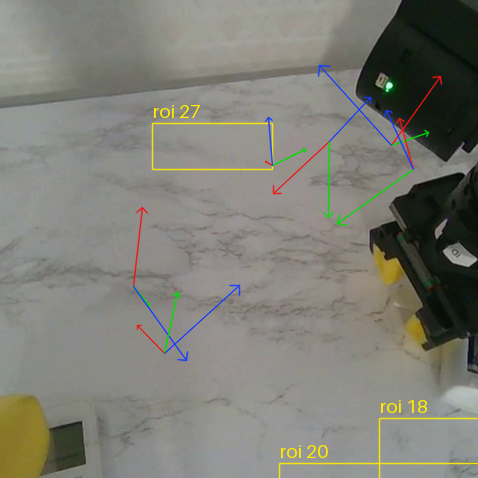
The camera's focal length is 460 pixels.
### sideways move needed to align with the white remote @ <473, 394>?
13.8 centimetres to the right

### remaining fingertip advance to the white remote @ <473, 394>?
About 17.8 centimetres

